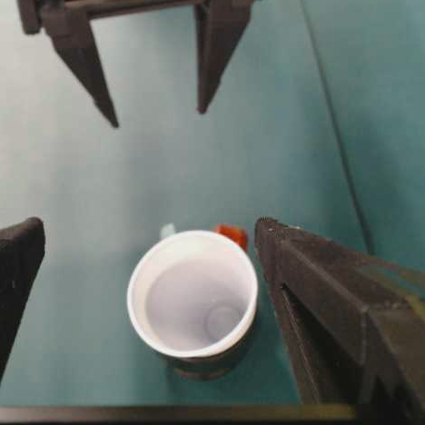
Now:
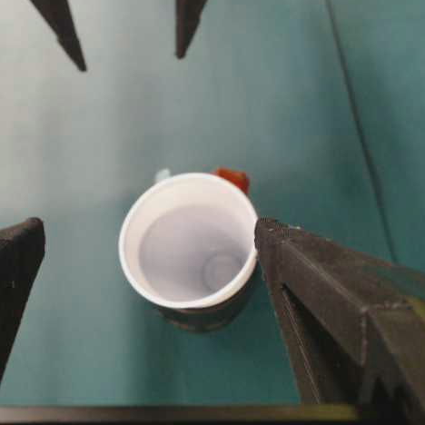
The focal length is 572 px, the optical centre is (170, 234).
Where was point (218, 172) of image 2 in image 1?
[220, 229]
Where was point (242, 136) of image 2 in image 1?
[243, 194]
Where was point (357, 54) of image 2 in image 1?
[349, 117]
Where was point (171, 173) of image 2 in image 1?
[176, 230]
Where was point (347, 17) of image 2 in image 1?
[339, 83]
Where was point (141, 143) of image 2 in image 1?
[147, 200]
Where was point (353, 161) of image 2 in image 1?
[347, 217]
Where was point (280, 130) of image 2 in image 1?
[278, 188]
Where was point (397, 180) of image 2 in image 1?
[388, 235]
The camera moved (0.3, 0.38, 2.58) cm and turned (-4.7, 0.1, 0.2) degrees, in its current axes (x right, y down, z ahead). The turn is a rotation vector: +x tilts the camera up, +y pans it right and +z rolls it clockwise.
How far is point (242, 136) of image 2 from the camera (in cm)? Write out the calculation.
Match in image 1: (243, 194)
Lens distortion: small
Without the rotation = (243, 194) rotated by (4.7, -0.1, -0.2) degrees = (242, 146)
Disparity in y = 146 − 136 = 10 px
Pixels from centre = 146 − 234 = -88 px
Depth = (focal length × move down − pixels from centre × move ahead) / disparity = (572 × 0.38 − (-88) × 2.58) / 10 = (217.36 − (-227.04)) / 10 = 444.4 / 10 = 44.4 cm
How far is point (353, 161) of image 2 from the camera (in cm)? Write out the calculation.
Match in image 1: (347, 217)
Lens distortion: small
Without the rotation = (347, 217) rotated by (4.7, -0.1, -0.2) degrees = (347, 169)
Disparity in y = 169 − 161 = 8 px, too small to triangulate
Estimated depth ≈ 42.6 cm
